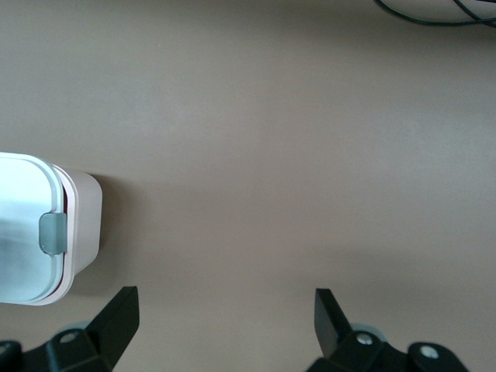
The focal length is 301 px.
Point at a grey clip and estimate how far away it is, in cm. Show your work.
Pixel: (53, 232)
Edges: (53, 212), (53, 255)
Apparent size = 255 - 212 = 43 px
True size: about 6.7 cm
Distance = focal length * true size / apparent size = 301 * 6.7 / 43 = 46.9 cm
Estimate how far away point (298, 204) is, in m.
0.603
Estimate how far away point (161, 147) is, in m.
0.603
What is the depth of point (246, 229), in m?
0.610
